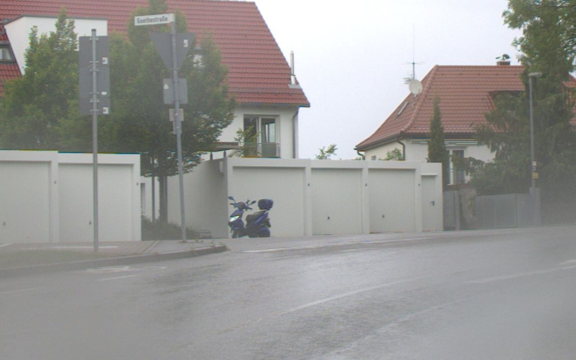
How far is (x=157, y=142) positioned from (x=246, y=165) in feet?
18.1

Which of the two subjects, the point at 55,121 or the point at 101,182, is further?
the point at 55,121

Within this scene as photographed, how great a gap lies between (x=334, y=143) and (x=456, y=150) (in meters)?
12.6

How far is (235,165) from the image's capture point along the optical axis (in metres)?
57.3

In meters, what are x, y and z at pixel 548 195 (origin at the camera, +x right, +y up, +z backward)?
(10.10, -0.60, -68.90)

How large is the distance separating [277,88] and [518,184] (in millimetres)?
10855

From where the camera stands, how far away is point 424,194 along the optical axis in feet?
208

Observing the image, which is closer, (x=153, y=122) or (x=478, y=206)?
(x=153, y=122)

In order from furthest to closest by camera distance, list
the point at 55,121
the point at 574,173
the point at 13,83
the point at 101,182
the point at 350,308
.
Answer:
the point at 574,173
the point at 13,83
the point at 55,121
the point at 101,182
the point at 350,308

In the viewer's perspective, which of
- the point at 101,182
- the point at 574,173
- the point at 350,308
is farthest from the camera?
the point at 574,173

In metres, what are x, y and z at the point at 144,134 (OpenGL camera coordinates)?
(-4.26, 1.35, -52.11)

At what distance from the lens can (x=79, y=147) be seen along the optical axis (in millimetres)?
50014

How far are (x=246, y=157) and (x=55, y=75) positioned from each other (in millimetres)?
8009

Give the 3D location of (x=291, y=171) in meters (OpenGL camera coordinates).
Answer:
(0.11, 0.29, -57.57)

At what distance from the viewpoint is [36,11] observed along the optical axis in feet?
232

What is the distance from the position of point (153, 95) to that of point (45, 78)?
10237 mm

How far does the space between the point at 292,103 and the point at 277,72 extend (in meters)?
1.57

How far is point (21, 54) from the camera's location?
67727 millimetres

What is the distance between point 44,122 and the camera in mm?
59851

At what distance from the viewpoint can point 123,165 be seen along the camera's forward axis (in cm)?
5069

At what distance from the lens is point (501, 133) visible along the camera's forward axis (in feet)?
246

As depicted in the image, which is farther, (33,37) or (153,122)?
(33,37)

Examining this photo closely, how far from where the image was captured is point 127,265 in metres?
22.6
